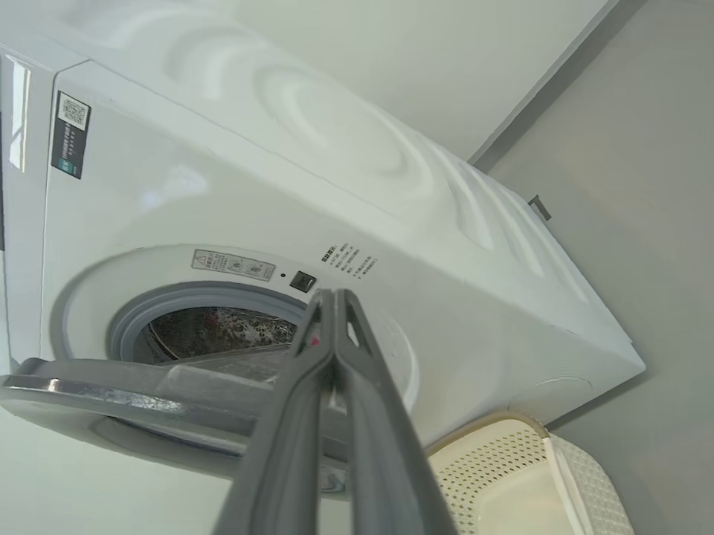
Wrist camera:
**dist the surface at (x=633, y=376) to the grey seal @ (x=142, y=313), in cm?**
62 centimetres

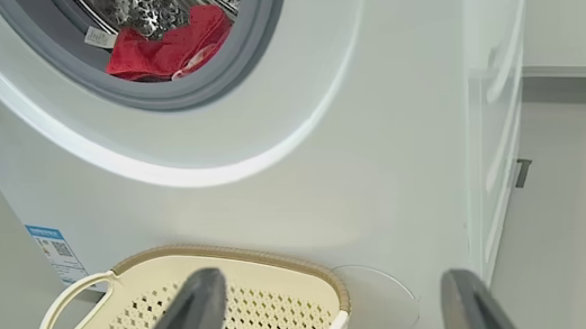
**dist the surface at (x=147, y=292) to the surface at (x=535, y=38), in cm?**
77 centimetres

